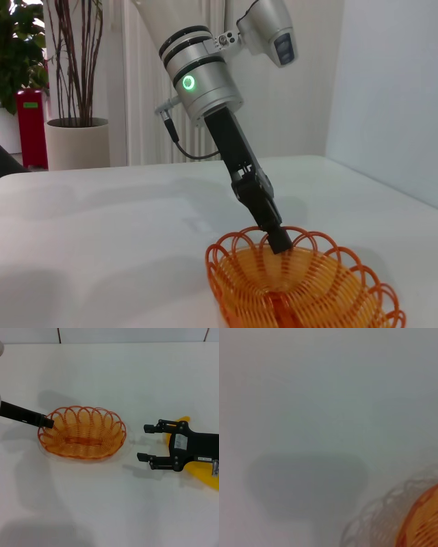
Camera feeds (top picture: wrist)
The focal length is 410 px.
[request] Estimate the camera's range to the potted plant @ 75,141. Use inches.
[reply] 71.1
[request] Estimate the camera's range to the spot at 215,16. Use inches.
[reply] 67.1
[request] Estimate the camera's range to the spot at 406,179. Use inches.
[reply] 24.0
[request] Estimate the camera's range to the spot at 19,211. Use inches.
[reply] 20.3
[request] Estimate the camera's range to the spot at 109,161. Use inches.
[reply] 74.8
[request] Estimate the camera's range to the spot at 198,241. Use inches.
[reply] 17.5
